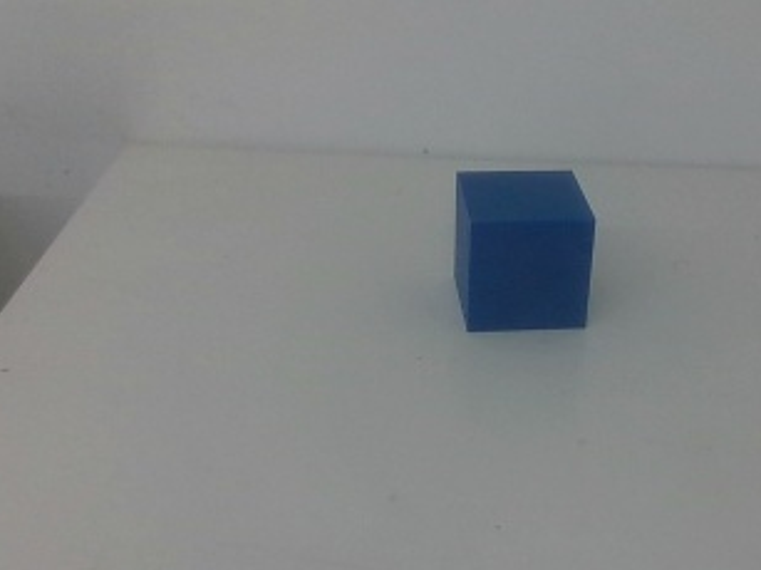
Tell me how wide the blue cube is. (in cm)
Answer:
Around 5.4 centimetres
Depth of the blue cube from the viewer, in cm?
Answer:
Around 44.7 centimetres
